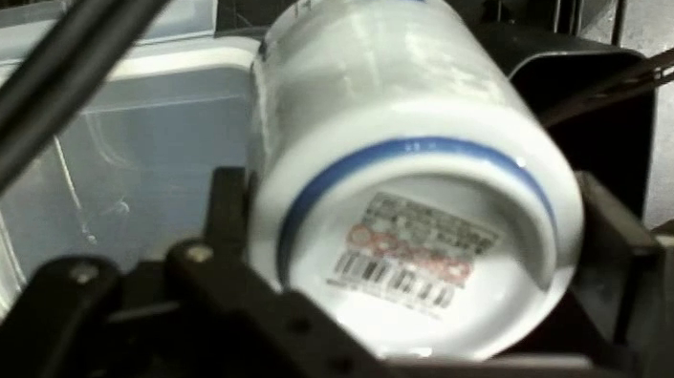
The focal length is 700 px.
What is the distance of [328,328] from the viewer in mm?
95

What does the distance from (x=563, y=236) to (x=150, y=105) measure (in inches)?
6.86

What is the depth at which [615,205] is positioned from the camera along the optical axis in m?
0.15

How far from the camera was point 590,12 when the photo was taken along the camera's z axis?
379 millimetres

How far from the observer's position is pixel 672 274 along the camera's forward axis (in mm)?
122

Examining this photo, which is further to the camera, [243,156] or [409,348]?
[243,156]

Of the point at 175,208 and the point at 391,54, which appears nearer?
the point at 391,54

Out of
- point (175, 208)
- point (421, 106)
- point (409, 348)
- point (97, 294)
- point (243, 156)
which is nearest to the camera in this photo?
point (97, 294)

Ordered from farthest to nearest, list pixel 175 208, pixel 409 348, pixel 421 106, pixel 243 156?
pixel 175 208, pixel 243 156, pixel 409 348, pixel 421 106

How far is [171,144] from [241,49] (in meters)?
0.06

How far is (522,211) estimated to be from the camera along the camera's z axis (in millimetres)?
139

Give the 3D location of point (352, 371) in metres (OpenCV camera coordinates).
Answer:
(0.002, 0.022, 0.088)

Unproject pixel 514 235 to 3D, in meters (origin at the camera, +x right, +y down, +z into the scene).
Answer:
(0.035, 0.009, 0.144)

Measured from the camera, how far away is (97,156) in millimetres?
298

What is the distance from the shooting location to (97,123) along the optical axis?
0.28m

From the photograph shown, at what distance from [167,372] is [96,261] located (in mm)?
23

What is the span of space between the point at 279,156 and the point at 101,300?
4.7 centimetres

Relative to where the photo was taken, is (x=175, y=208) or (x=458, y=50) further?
(x=175, y=208)

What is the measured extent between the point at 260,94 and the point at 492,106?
61 mm

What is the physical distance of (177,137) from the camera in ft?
0.91

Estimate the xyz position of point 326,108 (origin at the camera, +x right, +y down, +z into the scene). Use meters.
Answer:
(-0.002, -0.016, 0.139)

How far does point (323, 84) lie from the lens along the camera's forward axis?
0.15 meters

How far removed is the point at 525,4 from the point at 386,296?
0.845 ft
